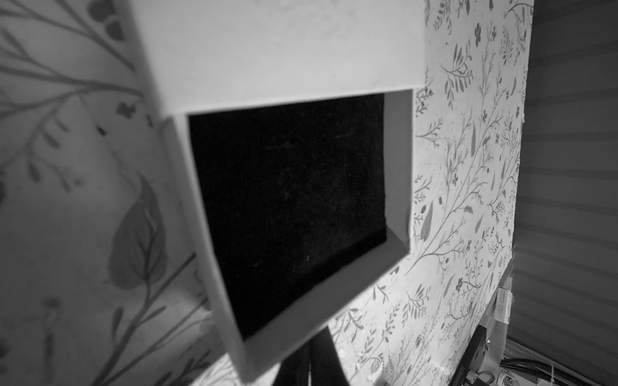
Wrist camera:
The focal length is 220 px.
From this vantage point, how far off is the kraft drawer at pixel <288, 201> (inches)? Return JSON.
{"result_in": 3.2}
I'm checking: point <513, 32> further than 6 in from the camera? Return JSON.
{"result": true}
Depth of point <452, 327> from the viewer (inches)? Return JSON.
{"result_in": 10.5}
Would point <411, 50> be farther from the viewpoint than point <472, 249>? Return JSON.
{"result": false}
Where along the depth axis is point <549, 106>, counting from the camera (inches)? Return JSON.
{"result_in": 13.6}
